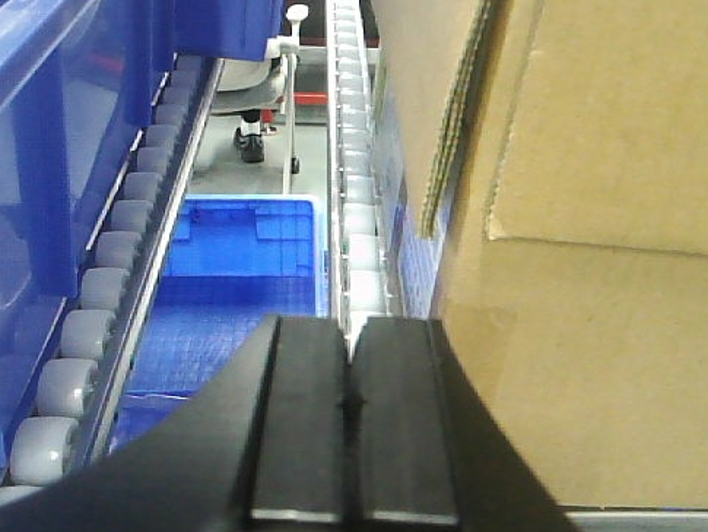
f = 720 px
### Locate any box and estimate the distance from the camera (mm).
[644, 260], 224 mm

